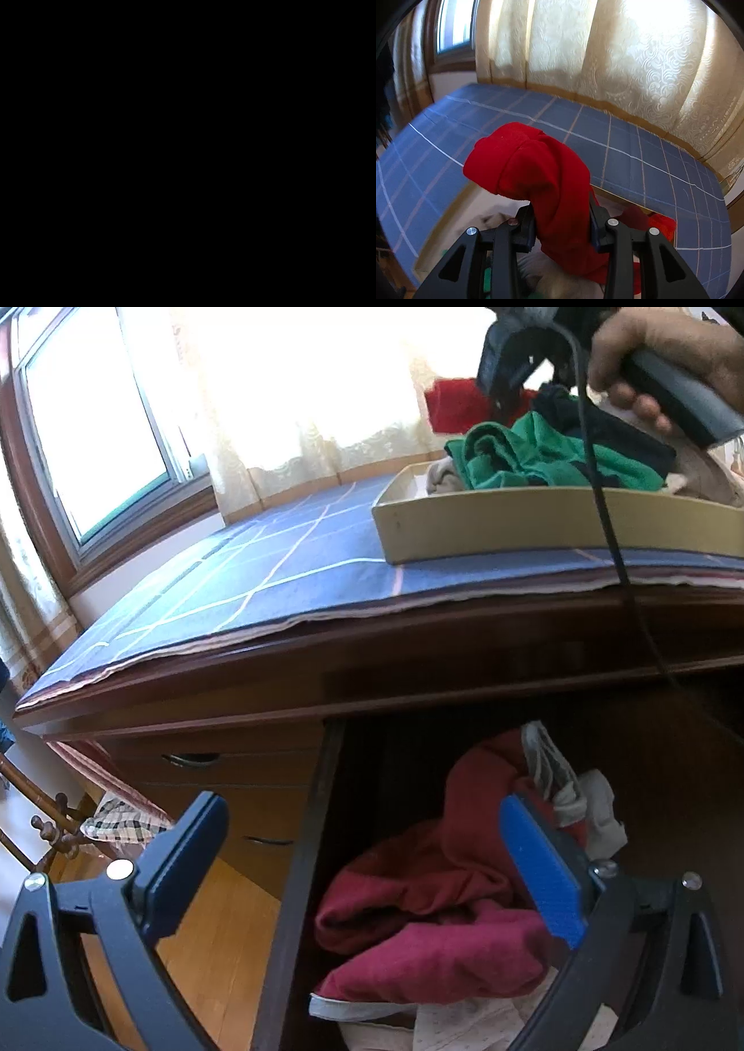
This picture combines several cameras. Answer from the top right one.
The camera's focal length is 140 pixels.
Operator: Less than 50 cm between the lens and the curtains at column 606, row 57?
Robot: Yes
Operator: What is the depth separation between the point at column 652, row 178 and the point at column 621, row 98, the farther of the two? I need it in centimetres. No need to be exact.
Robot: 9 cm
Operator: Which one is farther, camera-wise: the point at column 645, row 175 or the point at column 527, row 86?
Robot: The point at column 527, row 86
Operator: Depth-wise, how much farther is the point at column 639, row 200 than the point at column 533, row 260? I need it in centimetres. No need to be exact.
Robot: 8 cm
Operator: Tell me the distance from the viewpoint to the point at column 632, row 63. I need it in centimetres. No need to be exact.
Robot: 26 cm
